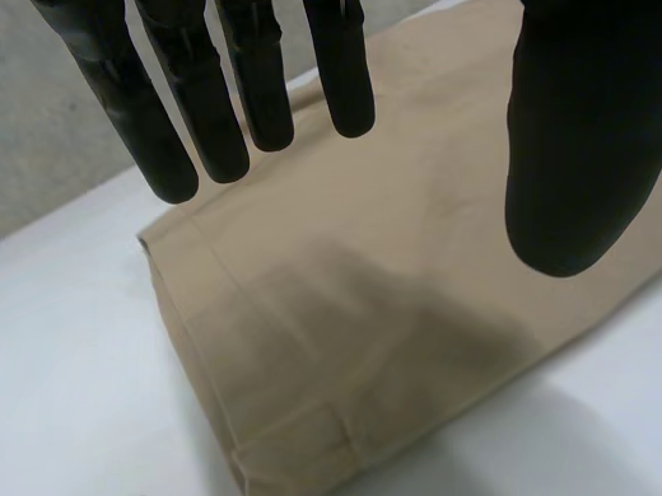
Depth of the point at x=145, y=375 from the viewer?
37.6 centimeters.
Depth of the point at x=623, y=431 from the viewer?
23.9 centimeters.
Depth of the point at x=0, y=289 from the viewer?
52.5 centimeters.
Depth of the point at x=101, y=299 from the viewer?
46.0 centimeters.
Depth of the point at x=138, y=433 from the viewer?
33.9 centimeters.
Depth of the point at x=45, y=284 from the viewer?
50.8 centimeters.
